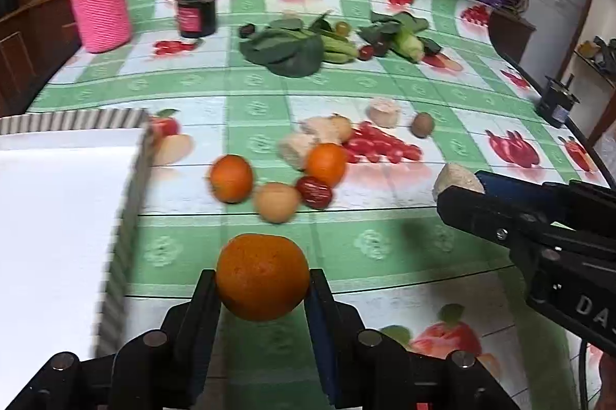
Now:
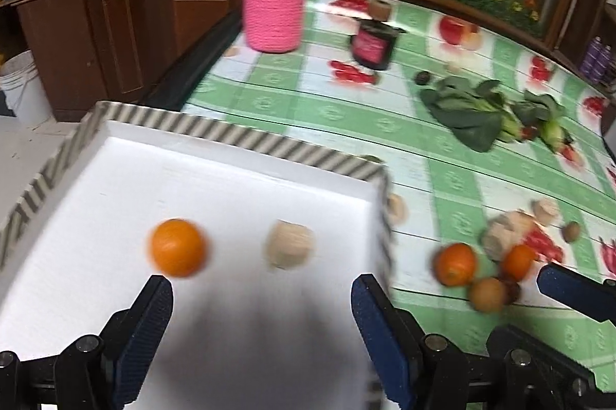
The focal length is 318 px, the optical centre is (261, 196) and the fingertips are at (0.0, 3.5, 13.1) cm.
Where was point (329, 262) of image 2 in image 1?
[100, 205]
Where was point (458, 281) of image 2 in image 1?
[231, 195]
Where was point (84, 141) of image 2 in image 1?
out of view
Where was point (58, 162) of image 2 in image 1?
out of view
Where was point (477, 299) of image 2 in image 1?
[262, 210]
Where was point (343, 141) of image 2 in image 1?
[143, 104]
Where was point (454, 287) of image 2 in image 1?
[238, 203]
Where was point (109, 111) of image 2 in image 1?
out of view
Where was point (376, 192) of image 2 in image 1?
[143, 135]
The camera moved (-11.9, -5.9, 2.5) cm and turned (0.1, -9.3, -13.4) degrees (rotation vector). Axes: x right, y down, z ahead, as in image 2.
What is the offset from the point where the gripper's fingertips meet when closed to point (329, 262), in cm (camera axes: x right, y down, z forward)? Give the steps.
Match in image 1: (100, 205)
Lens distortion: too large to triangulate
Estimated depth ≈ 19.6 cm
Right of the camera ≈ 4.3 cm
Down from the camera ≈ 4.2 cm
From the fingertips = (right, down, depth) − fingertips = (4.3, 4.2, 19.6) − (0.0, 3.5, 13.1) = (4.3, 0.7, 6.5) cm
If I closed now, would that point be between the fingertips? no
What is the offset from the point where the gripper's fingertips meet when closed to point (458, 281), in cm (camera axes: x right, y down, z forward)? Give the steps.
Match in image 1: (231, 195)
Lens distortion: too large to triangulate
Estimated depth ≈ 17.6 cm
Right of the camera ≈ 13.2 cm
Down from the camera ≈ 5.7 cm
From the fingertips = (right, down, depth) − fingertips = (13.2, 5.7, 17.6) − (0.0, 3.5, 13.1) = (13.2, 2.2, 4.5) cm
If I closed now, would that point be between the fingertips? no
